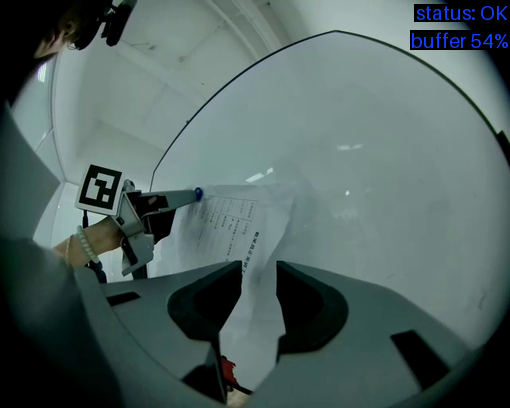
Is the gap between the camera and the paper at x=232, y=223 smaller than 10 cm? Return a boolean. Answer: false
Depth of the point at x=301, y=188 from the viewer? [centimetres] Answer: 12.1
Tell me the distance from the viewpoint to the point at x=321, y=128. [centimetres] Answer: 12.3
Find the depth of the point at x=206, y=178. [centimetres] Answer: 22.9
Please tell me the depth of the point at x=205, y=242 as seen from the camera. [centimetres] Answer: 18.0
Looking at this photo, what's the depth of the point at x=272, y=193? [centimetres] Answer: 13.8
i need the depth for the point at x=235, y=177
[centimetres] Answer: 18.1
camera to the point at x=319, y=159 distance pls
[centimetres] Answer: 11.7
